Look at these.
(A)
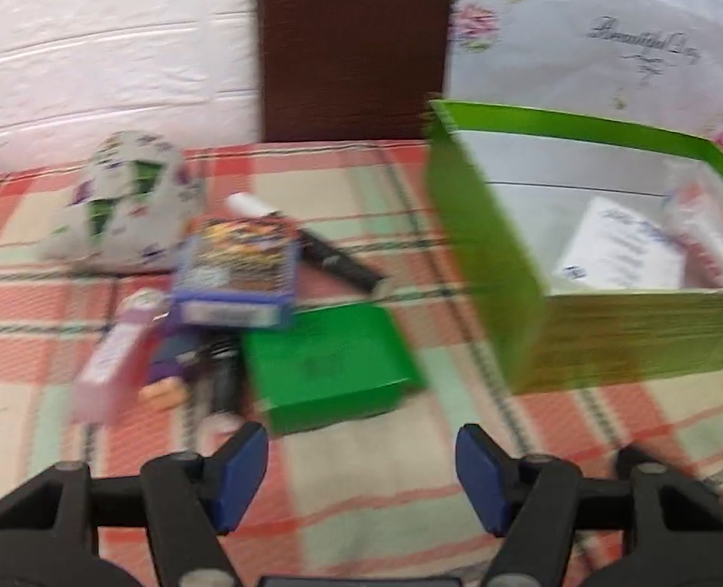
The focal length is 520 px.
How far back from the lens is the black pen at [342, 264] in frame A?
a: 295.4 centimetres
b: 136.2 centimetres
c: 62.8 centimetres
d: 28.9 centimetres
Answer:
d: 28.9 centimetres
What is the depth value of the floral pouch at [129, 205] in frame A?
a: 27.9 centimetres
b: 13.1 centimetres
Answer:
a: 27.9 centimetres
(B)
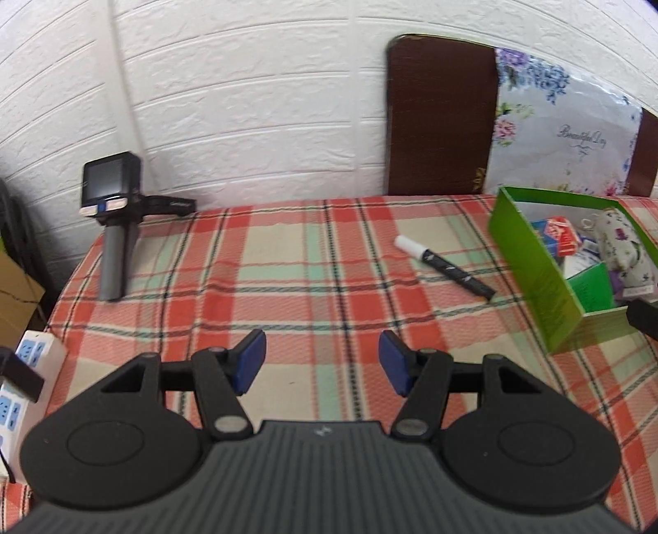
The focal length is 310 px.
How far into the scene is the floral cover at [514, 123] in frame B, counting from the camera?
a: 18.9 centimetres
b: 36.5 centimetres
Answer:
b: 36.5 centimetres
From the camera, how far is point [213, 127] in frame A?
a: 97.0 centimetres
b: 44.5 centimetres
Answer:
b: 44.5 centimetres
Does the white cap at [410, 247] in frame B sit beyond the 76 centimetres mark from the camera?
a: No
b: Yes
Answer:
a: No
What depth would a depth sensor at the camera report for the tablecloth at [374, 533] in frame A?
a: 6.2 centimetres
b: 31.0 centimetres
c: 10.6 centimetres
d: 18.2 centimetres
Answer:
d: 18.2 centimetres
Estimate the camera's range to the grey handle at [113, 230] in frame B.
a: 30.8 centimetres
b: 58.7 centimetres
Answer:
a: 30.8 centimetres
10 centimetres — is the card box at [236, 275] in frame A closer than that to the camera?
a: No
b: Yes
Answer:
a: No
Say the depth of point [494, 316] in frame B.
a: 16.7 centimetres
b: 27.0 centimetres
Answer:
b: 27.0 centimetres
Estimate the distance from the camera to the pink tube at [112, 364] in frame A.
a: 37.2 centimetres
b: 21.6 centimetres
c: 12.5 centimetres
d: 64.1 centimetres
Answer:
b: 21.6 centimetres
